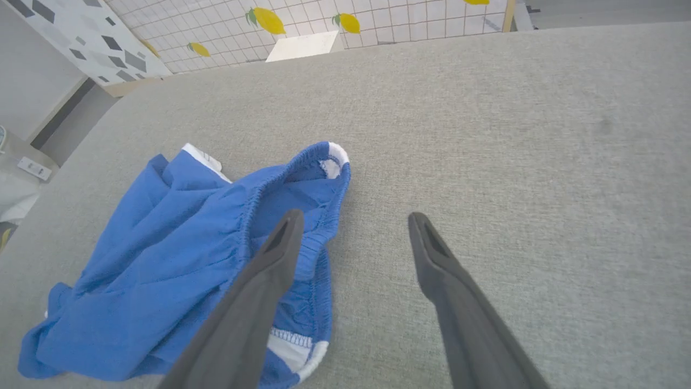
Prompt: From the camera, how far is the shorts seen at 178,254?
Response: Roughly 176 mm.

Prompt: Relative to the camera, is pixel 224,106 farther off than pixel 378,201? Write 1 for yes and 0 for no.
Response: 1

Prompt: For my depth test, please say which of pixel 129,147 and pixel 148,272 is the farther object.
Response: Pixel 129,147 is the farther one.

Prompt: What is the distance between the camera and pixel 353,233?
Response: I'd say 195 mm.

